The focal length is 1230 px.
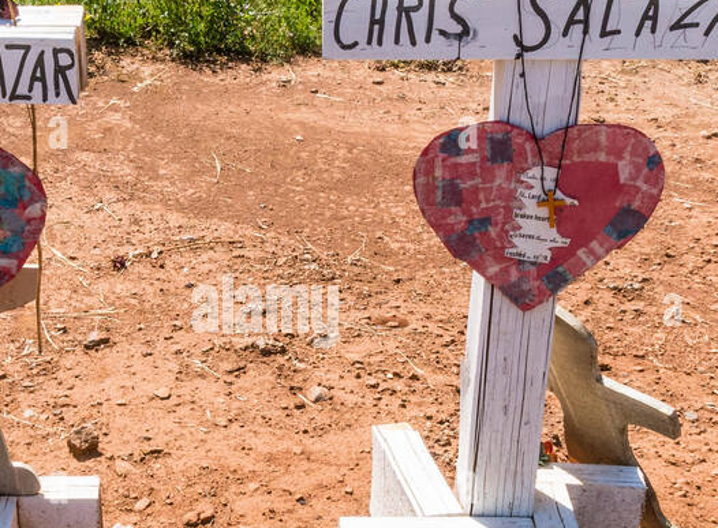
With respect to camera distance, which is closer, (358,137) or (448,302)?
(448,302)

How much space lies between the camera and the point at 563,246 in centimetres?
237

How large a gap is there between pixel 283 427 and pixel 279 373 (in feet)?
0.92

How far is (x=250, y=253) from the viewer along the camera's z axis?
429cm

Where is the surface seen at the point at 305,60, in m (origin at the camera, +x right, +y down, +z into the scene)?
(-0.27, -0.98, 6.07)

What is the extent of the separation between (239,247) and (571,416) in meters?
1.79

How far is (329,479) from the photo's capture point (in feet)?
10.3

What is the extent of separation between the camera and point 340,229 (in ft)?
14.8

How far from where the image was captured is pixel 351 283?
13.7ft

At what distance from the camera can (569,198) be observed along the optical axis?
2353 millimetres

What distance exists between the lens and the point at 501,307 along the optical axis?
7.97ft

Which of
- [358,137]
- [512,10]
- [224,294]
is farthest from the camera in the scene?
[358,137]

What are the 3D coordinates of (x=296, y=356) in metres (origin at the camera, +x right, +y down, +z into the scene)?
(-0.19, 0.28, 3.68)

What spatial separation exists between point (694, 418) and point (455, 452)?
0.74 metres

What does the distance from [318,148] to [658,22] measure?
3.01 metres

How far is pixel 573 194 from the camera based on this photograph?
235cm

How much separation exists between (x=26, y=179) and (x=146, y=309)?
1.69 m

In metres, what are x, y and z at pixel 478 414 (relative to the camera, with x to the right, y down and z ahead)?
(0.24, 0.31, 2.52)

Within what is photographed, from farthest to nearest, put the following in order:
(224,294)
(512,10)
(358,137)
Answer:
(358,137) > (224,294) > (512,10)

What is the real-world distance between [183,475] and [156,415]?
0.31 m

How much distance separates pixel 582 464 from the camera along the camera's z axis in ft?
9.22

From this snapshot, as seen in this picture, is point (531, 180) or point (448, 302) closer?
point (531, 180)

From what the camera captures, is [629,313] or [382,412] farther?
[629,313]
